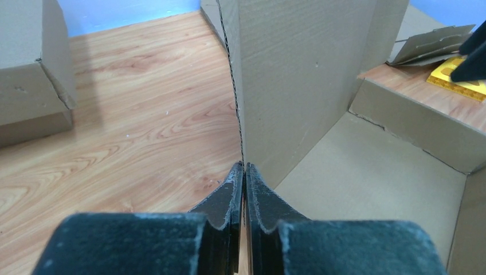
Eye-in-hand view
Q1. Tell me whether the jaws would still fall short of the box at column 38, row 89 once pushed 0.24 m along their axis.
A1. no

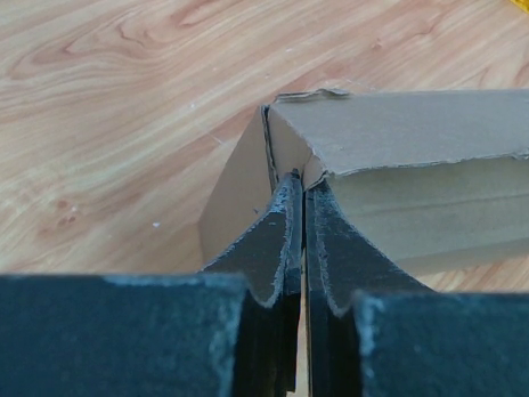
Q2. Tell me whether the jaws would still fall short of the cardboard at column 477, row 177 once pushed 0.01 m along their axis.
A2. yes

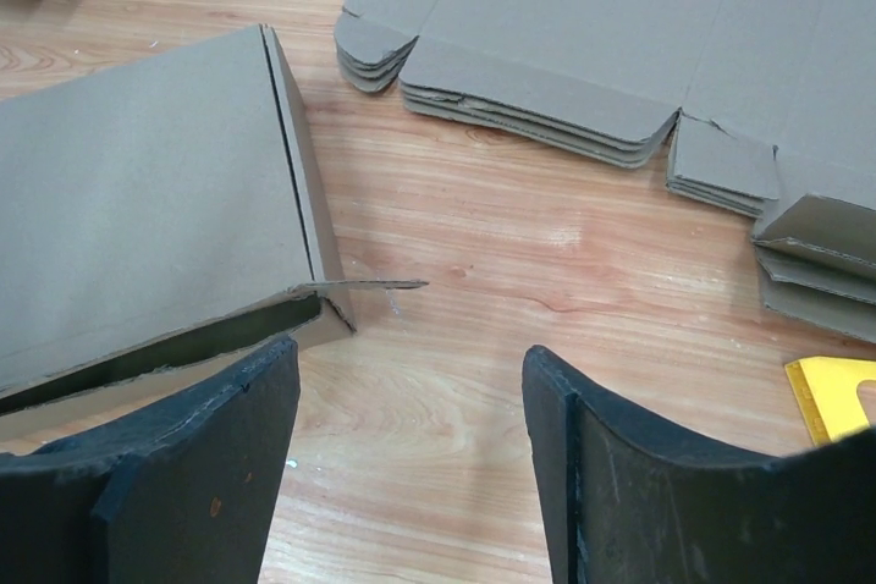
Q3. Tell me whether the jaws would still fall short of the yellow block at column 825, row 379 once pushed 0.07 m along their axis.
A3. no

